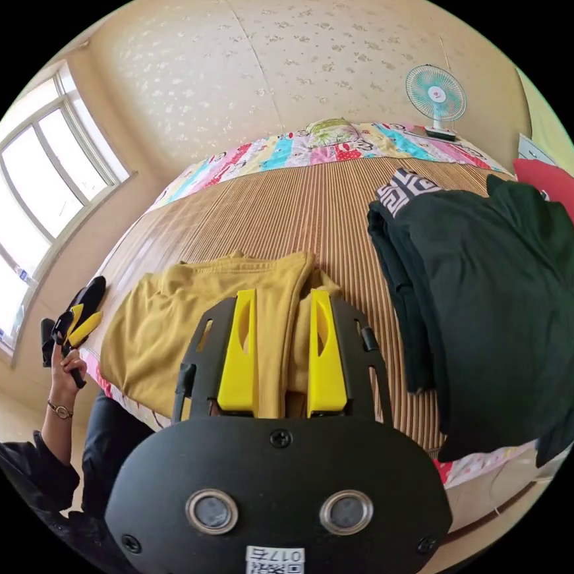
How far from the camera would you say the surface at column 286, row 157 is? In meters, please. The depth is 0.94 m.
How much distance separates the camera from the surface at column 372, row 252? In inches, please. 15 in, roughly.
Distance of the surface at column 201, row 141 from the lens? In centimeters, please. 147 cm from the camera.
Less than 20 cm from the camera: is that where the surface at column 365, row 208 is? No.
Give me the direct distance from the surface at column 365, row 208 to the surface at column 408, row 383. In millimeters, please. Around 456 mm, point to point.
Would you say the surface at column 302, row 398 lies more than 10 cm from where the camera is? Yes.
